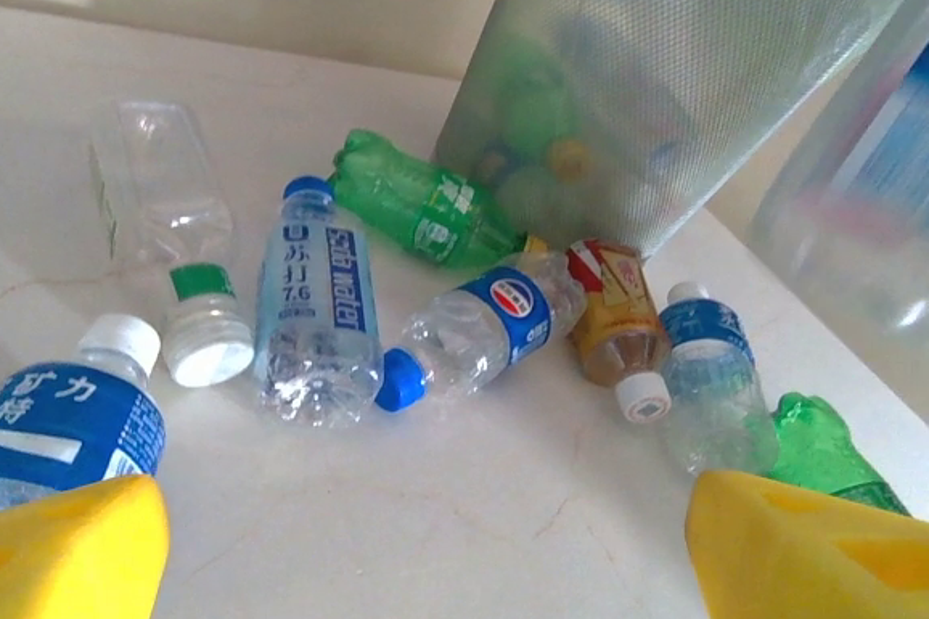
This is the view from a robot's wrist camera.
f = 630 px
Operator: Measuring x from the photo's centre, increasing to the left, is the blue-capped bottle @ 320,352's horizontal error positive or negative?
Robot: Positive.
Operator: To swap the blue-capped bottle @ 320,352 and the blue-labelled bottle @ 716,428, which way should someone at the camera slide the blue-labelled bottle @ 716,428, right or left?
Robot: Left.
